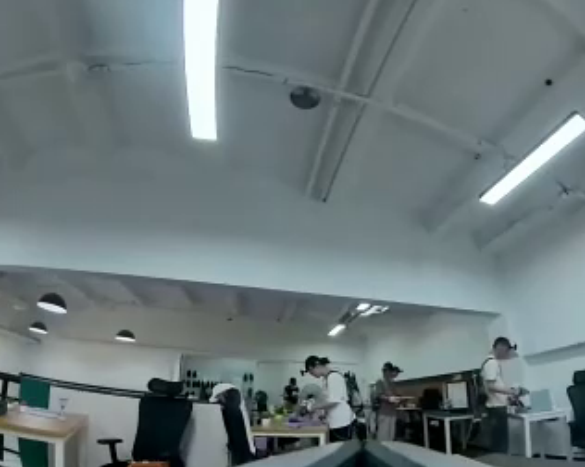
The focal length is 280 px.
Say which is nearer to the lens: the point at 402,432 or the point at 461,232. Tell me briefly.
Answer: Looks like the point at 461,232.
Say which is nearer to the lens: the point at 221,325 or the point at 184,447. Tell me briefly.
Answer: Looks like the point at 184,447.
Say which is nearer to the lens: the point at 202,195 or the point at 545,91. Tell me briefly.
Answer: Looks like the point at 545,91.
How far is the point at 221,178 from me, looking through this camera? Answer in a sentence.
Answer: It's 3.52 m away.
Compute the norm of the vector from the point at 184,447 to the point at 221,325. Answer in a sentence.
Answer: It comes to 3.86 m.
